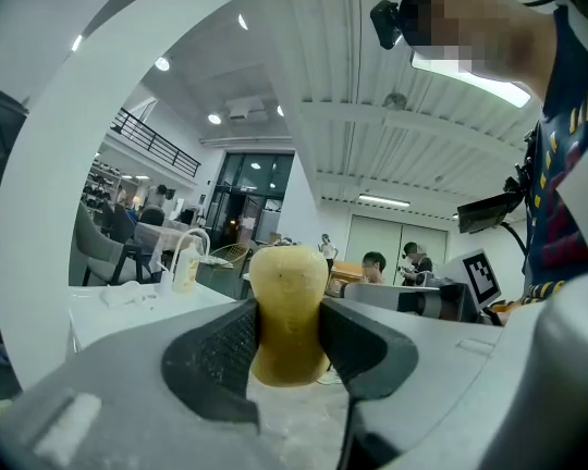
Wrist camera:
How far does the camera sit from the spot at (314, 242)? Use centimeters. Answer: Looks like 504.3 centimeters.
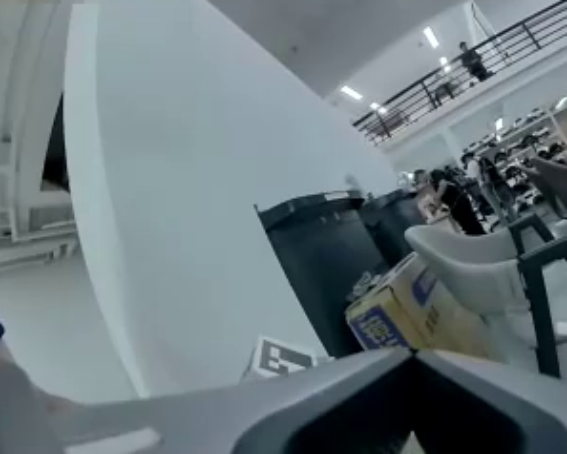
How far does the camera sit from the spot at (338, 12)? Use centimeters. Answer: Looks like 448.1 centimeters.
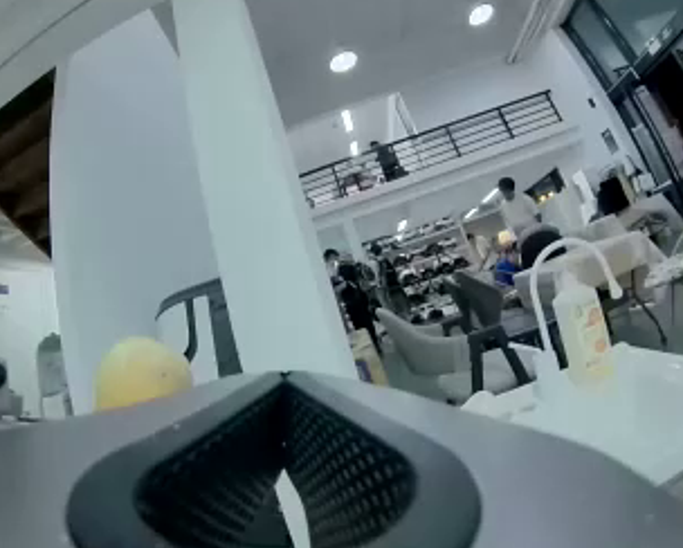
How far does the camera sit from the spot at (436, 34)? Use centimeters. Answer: Looks like 516.3 centimeters.
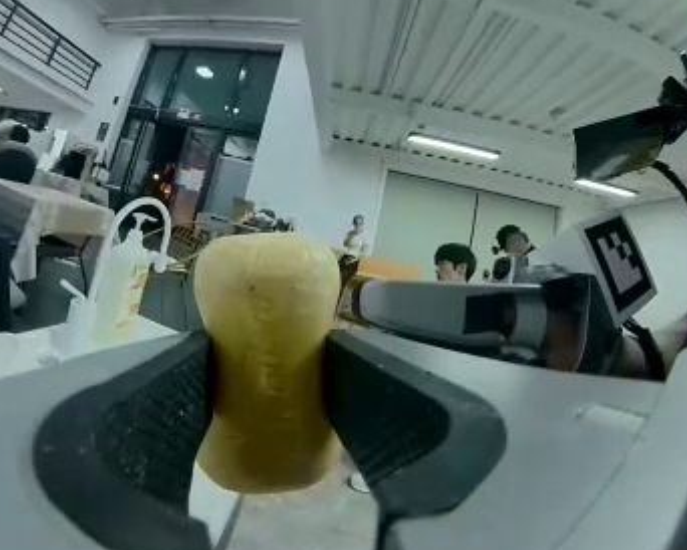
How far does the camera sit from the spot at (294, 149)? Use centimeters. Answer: Looks like 473.3 centimeters.
